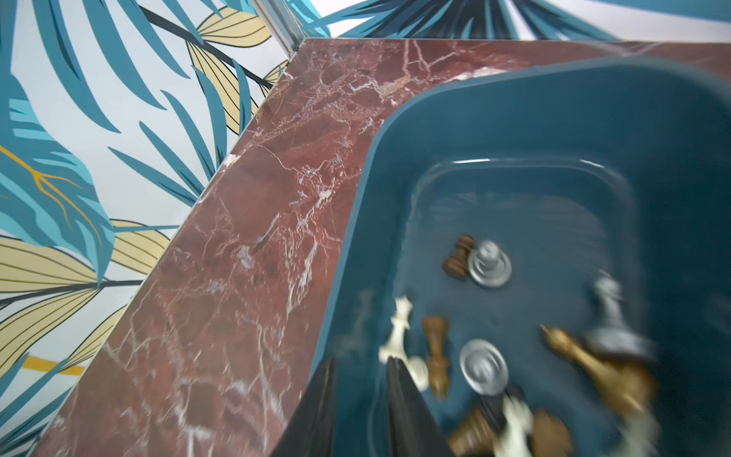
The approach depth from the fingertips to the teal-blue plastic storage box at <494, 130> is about 125mm.
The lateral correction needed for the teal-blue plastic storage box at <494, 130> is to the right.
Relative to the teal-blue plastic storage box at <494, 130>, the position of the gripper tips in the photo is lower.
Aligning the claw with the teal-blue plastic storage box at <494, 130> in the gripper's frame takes 93mm to the right and 63mm up.
